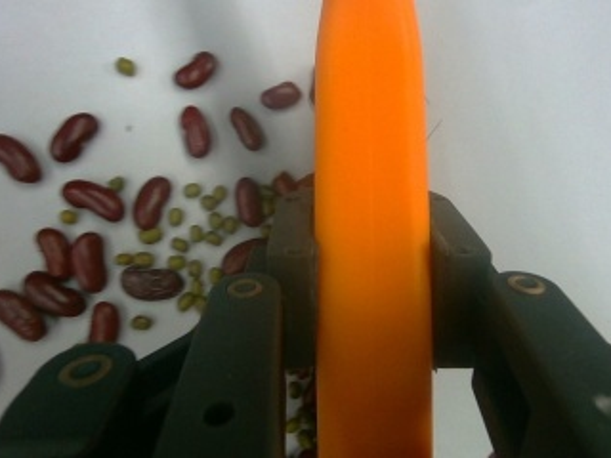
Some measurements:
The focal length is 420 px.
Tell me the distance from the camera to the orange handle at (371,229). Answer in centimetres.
6.3 cm
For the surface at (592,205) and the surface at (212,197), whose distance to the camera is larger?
The surface at (592,205)
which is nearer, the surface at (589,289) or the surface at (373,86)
The surface at (373,86)
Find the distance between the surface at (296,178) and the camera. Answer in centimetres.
13.7 cm
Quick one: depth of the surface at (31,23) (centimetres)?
12.3 cm
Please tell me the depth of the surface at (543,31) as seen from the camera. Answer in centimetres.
17.2 cm
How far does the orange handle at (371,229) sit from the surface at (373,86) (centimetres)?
2.3 cm
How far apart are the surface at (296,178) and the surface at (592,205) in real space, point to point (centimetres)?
13.0 cm
